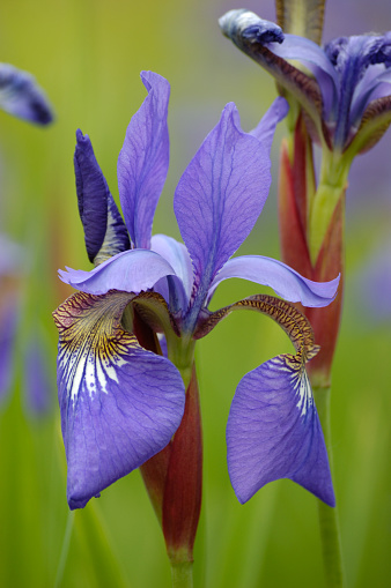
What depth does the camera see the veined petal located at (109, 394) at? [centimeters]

16.0cm

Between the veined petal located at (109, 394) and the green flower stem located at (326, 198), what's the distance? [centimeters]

7.6cm

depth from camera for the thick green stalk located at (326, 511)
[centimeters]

19.9cm

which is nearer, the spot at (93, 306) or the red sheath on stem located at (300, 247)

The spot at (93, 306)

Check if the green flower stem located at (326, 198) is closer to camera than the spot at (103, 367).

No

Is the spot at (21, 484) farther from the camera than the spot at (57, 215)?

No

